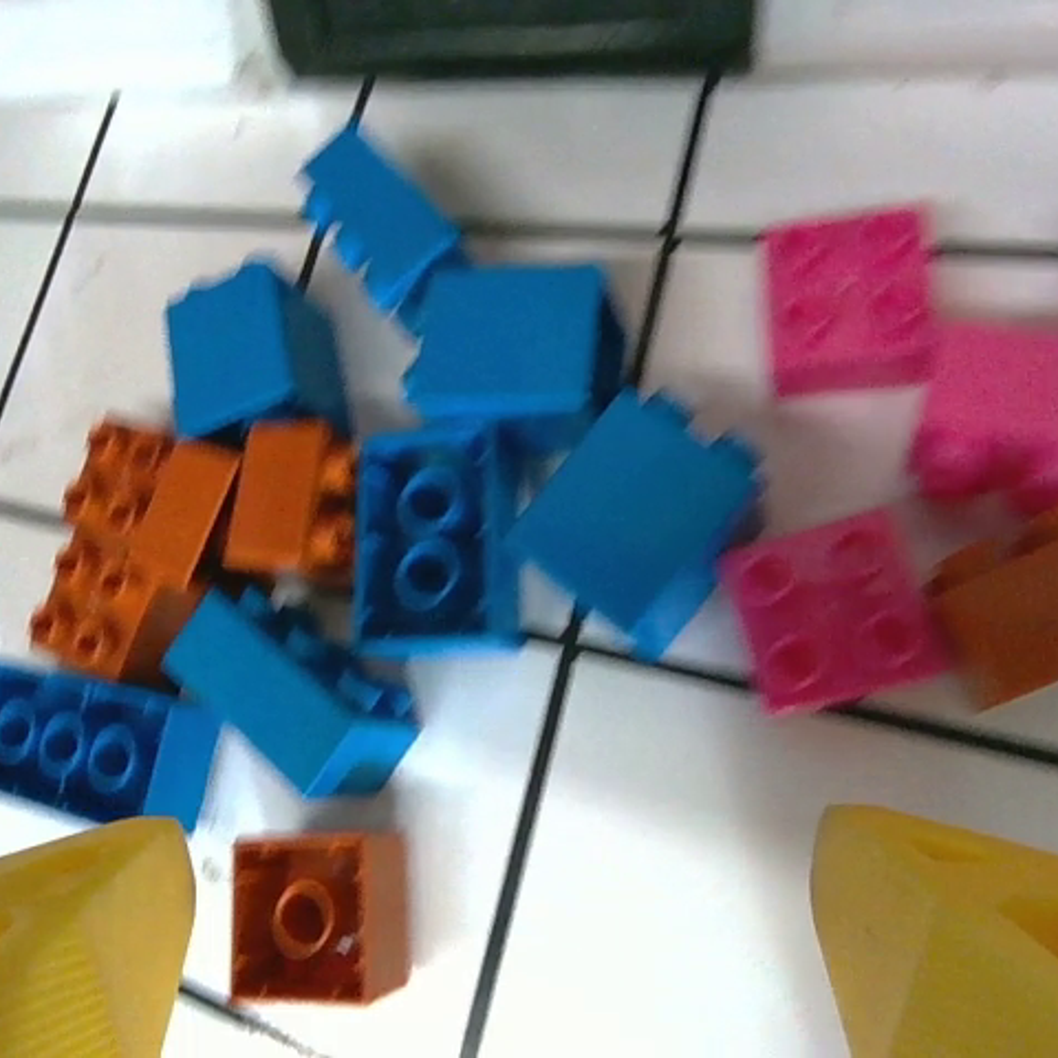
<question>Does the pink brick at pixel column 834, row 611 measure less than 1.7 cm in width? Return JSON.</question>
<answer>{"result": false}</answer>
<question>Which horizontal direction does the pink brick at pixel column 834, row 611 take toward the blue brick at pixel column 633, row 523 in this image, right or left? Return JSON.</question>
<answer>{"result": "left"}</answer>
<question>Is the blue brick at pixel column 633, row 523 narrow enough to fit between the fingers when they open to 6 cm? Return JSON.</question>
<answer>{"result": true}</answer>
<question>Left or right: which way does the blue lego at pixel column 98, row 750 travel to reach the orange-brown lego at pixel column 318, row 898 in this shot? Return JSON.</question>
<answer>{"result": "right"}</answer>
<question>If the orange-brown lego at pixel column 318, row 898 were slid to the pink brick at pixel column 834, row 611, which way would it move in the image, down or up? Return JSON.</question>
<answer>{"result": "up"}</answer>
